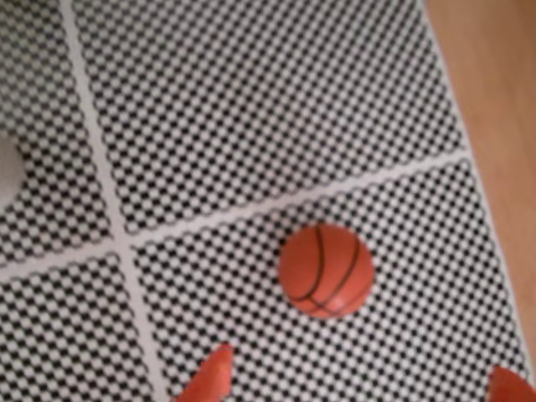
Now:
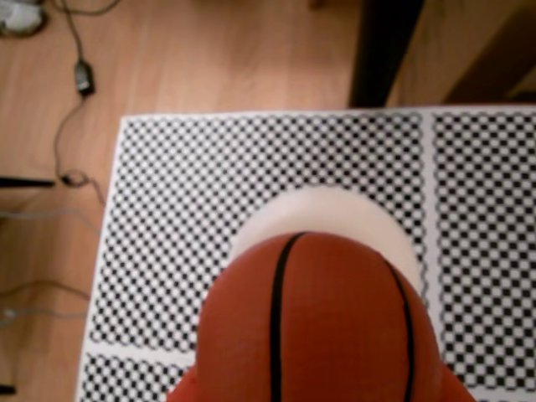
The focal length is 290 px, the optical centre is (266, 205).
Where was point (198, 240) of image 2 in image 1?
out of view
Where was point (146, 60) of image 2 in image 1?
out of view
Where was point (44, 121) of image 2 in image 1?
out of view
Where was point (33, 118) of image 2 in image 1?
out of view
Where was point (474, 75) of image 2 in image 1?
out of view
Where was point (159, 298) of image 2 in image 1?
out of view
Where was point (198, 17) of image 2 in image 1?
out of view
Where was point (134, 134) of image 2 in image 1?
out of view
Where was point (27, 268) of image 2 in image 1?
out of view
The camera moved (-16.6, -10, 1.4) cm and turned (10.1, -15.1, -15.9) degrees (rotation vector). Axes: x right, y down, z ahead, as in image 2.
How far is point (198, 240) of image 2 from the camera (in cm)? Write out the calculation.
Match in image 1: out of view, so can't triangulate
Depth ~ 24.6 cm
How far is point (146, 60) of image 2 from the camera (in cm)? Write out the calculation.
Match in image 1: out of view, so can't triangulate
Depth ~ 102.3 cm
